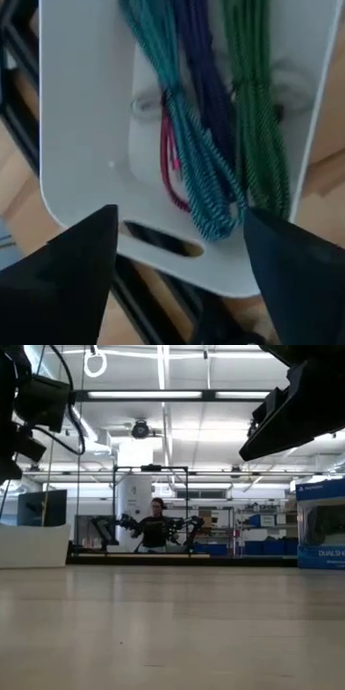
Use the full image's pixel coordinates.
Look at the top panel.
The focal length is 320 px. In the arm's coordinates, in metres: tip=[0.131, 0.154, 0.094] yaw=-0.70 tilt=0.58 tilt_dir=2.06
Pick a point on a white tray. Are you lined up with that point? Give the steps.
White tray: at (86, 105)
Going straight down, the gripper lands at: (243, 190)
Offset right in the picture ≈ -0.095 m
Offset up in the picture ≈ 0.046 m
Picture right, in the arm's axes = (cos(yaw), sin(yaw)) = (cos(-0.70), sin(-0.70)) = (0.765, -0.644)
Picture up, in the arm's axes = (-sin(yaw), cos(yaw)) = (0.644, 0.765)
Move = offset right × picture right + offset up × picture up = -0.095 × (0.765, -0.644) + 0.046 × (0.644, 0.765) = (-0.043, 0.096) m
Target = tip + move = (0.131, 0.154) + (-0.043, 0.096) = (0.088, 0.250) m
Length of the move = √((-0.043)² + 0.096²) = 0.105 m
Lined up (within 0.02 m)? 0.105 ≥ 0.02, so no
